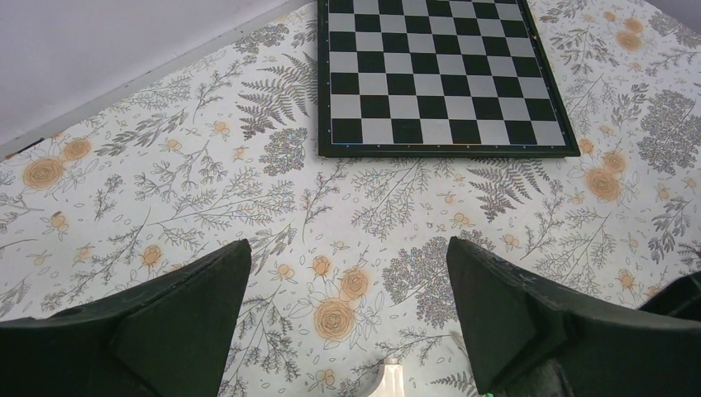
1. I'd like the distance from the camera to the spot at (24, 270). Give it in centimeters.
The spot at (24, 270) sits about 34.5 cm away.
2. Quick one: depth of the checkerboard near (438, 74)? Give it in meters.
It's roughly 0.460 m from the lens.
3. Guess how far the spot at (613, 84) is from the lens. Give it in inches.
Roughly 20.0 in.
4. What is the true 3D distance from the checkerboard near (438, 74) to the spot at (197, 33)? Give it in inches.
12.9 in or so.
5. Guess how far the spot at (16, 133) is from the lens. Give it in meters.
Looks like 0.413 m.
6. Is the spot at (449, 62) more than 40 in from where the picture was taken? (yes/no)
No.
